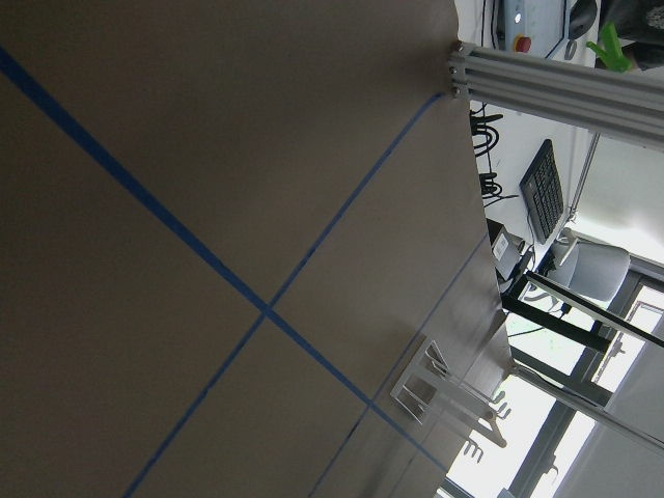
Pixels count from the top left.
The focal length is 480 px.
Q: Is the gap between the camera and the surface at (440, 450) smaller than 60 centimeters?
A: no
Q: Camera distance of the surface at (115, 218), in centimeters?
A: Somewhere near 36.2 centimeters.
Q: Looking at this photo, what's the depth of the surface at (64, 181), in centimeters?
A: The camera is 32.5 centimeters from the surface at (64, 181).
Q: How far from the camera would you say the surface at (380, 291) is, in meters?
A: I'd estimate 0.713 meters.
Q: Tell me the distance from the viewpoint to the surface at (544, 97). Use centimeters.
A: Close to 54.1 centimeters.
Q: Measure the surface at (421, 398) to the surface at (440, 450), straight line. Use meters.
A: Around 0.393 meters.
